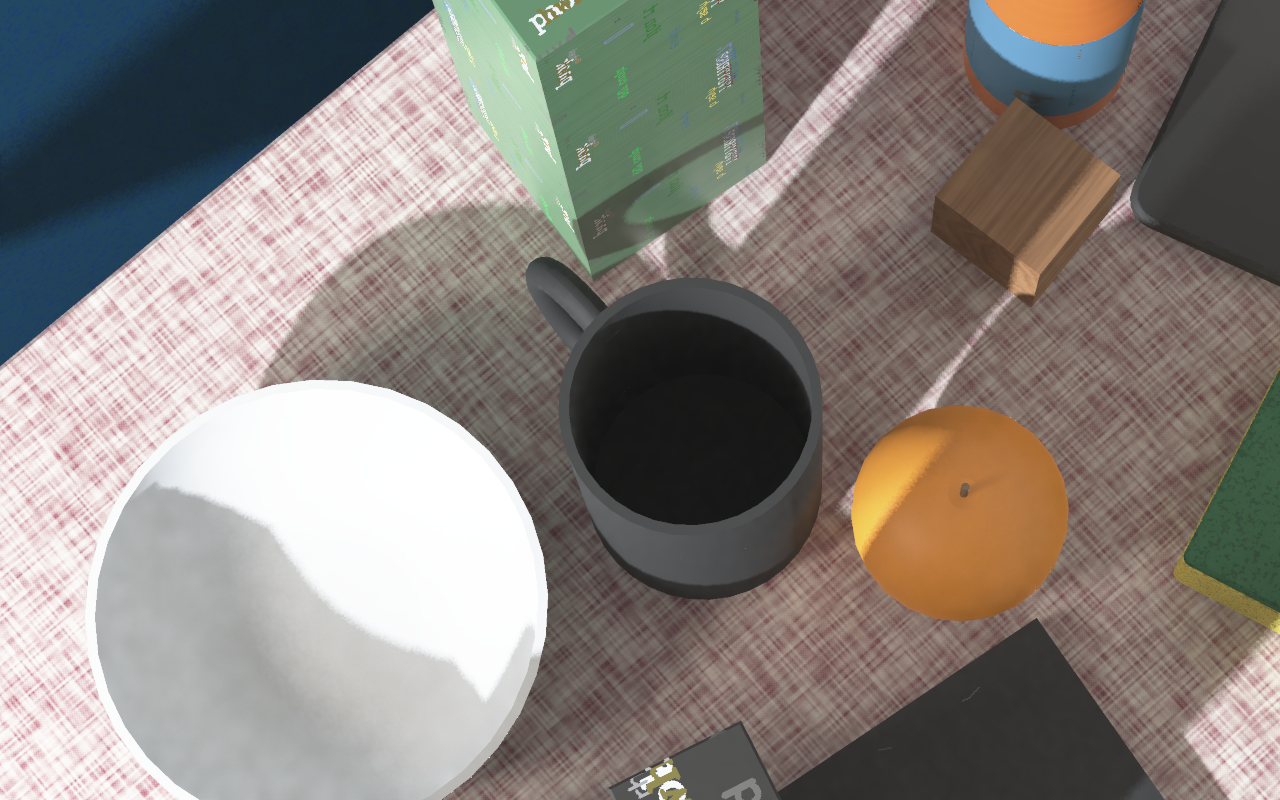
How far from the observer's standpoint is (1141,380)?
3.367 ft

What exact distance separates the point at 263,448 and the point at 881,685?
0.685 ft

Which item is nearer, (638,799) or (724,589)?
(638,799)

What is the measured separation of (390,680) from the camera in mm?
1014

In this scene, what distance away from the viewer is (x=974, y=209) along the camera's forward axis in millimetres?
999

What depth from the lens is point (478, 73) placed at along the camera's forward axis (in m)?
0.966

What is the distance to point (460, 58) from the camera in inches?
38.78

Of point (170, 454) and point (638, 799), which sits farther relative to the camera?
point (170, 454)

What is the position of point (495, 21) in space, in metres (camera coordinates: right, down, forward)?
(-0.038, -0.100, 0.851)

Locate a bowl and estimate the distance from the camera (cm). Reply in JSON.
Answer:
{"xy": [316, 601], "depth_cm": 102.1}

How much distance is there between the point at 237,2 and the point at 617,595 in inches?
29.87

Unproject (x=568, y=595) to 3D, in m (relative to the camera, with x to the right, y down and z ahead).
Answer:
(-0.023, 0.062, 1.021)

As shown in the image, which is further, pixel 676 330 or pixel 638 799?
pixel 676 330

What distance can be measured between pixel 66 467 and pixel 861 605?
0.854 ft

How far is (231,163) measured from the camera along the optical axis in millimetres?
1875

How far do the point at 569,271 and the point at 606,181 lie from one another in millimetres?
31

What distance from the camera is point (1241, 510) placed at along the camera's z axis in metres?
0.979

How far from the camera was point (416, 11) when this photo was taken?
6.203 ft
